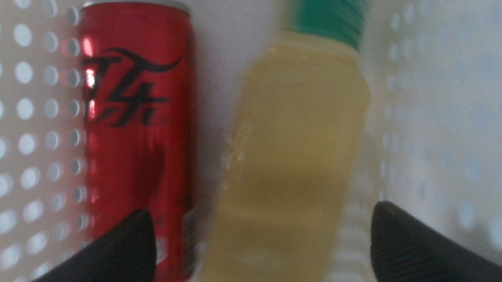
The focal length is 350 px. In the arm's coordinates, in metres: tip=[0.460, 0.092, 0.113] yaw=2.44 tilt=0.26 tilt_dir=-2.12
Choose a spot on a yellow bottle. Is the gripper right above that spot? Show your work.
Yellow bottle: pixel (294, 164)
Where the gripper would land: (264, 193)
Gap right in the picture ≈ 0.015 m
Gap up in the picture ≈ 0.014 m
Picture right, in the arm's axes = (cos(yaw), sin(yaw)) = (cos(2.44), sin(2.44)) = (-0.764, 0.645)
Picture up, in the arm's axes = (-sin(yaw), cos(yaw)) = (-0.645, -0.764)
Move = gap right * picture right + gap up * picture up = 0.015 * (-0.764, 0.645) + 0.014 * (-0.645, -0.764) = (-0.020, -0.001) m
Target = tip + move = (0.460, 0.092) + (-0.020, -0.001) = (0.440, 0.091) m
Length of the move = sqrt((-0.020)^2 + (-0.001)^2) = 0.02002 m
Lined up (within 0.02 m)? 0.02002 >= 0.02, so no
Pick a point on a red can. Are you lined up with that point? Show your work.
Red can: pixel (138, 134)
Where the gripper would land: (264, 193)
Gap right in the picture ≈ -0.058 m
Gap up in the picture ≈ 0.031 m
Picture right, in the arm's axes = (cos(yaw), sin(yaw)) = (cos(2.44), sin(2.44)) = (-0.764, 0.645)
Picture up, in the arm's axes = (-sin(yaw), cos(yaw)) = (-0.645, -0.764)
Move = gap right * picture right + gap up * picture up = -0.058 * (-0.764, 0.645) + 0.031 * (-0.645, -0.764) = (0.024, -0.061) m
Target = tip + move = (0.460, 0.092) + (0.024, -0.061) = (0.484, 0.031) m
Length of the move = sqrt(0.024^2 + (-0.061)^2) = 0.066 m
Lined up (within 0.02 m)? 0.066 >= 0.02, so no
